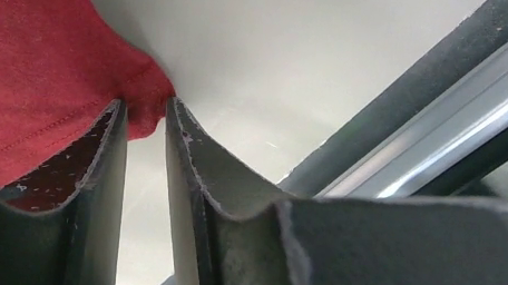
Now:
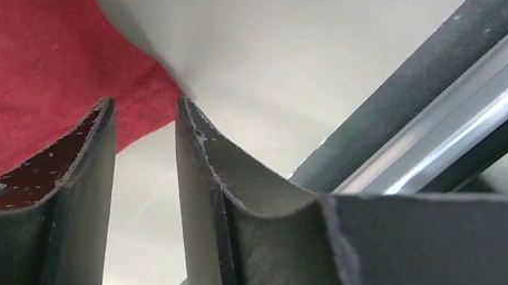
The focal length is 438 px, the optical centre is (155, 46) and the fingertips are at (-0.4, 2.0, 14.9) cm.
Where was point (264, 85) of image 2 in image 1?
[265, 85]
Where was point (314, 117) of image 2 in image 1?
[316, 118]
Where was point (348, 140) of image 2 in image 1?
[344, 140]
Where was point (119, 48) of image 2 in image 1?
[111, 43]
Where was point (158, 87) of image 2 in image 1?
[152, 86]
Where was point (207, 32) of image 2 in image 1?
[209, 28]
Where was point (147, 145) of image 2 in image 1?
[139, 145]
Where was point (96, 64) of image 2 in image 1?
[84, 60]
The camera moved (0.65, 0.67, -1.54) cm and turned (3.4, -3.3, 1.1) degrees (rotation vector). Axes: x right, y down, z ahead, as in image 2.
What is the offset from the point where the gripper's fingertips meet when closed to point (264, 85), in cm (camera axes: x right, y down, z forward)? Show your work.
Match in image 1: (265, 85)
Lens distortion: small
Corrected for the turn = (265, 85) rotated by (-3.4, 3.3, -1.1) degrees = (294, 110)
Shift in x = 294 − 264 = 30 px
Pixels from centre = 294 − 155 = 139 px
Depth = (focal length × move right − pixels from centre × move ahead) / shift = (438 × 0.65 − 139 × (-1.54)) / 30 = (284.7 − (-214.06)) / 30 = 498.76 / 30 = 16.6 cm
Right of the camera = (x − centre x) × depth / focal length = (264 − 155) × 16.6 / 438 = 4.1 cm
Down from the camera = (y − centre y) × depth / focal length = (85 − 46) × 16.6 / 438 = 1.5 cm
Offset = (right, down, depth) − fingertips = (4.1, 1.5, 16.6) − (-0.4, 2.0, 14.9) = (4.5, -0.5, 1.7) cm
Between the fingers? maybe
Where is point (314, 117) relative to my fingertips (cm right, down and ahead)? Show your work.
Match in image 1: (316, 118)
Lens distortion: small
Corrected for the turn = (316, 118) rotated by (-3.4, 3.3, -1.1) degrees = (349, 144)
Shift in x = 349 − 314 = 35 px
Pixels from centre = 349 − 155 = 194 px
Depth = (focal length × move right − pixels from centre × move ahead) / shift = (438 × 0.65 − 194 × (-1.54)) / 35 = (284.7 − (-298.76)) / 35 = 583.46 / 35 = 16.7 cm
Right of the camera = (x − centre x) × depth / focal length = (314 − 155) × 16.7 / 438 = 6.1 cm
Down from the camera = (y − centre y) × depth / focal length = (117 − 46) × 16.7 / 438 = 2.7 cm
Offset = (right, down, depth) − fingertips = (6.1, 2.7, 16.7) − (-0.4, 2.0, 14.9) = (6.5, 0.7, 1.8) cm
Between the fingers? no
